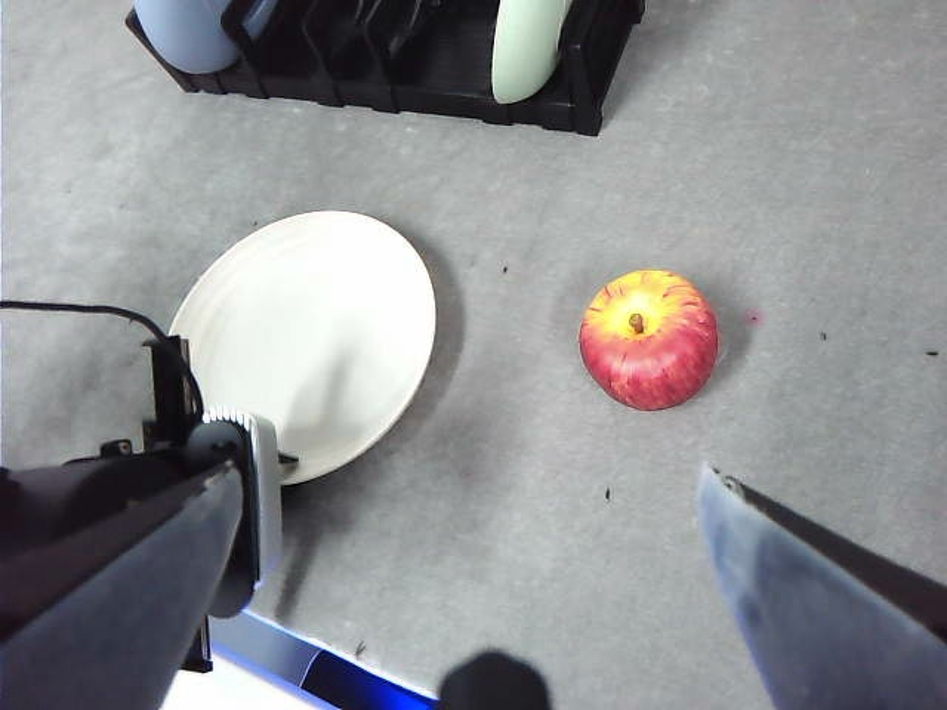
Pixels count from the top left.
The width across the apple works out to 7.2cm.
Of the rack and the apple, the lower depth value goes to the apple.
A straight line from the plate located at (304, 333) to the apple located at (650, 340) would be 25.4cm long.
